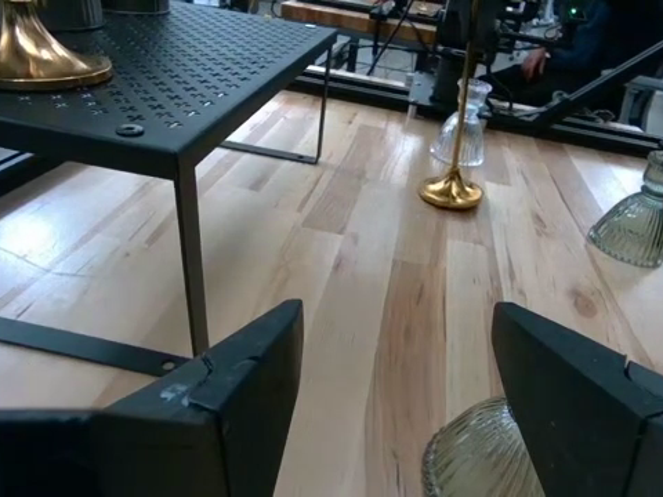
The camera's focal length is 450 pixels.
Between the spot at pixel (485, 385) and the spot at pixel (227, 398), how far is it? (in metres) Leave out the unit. 0.240
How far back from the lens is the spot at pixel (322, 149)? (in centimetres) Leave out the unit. 53.5
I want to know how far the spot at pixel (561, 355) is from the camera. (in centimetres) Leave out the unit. 7.4
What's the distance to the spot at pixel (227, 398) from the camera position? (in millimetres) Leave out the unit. 63
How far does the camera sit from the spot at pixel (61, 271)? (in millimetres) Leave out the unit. 316
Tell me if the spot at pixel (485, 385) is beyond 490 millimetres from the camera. No.
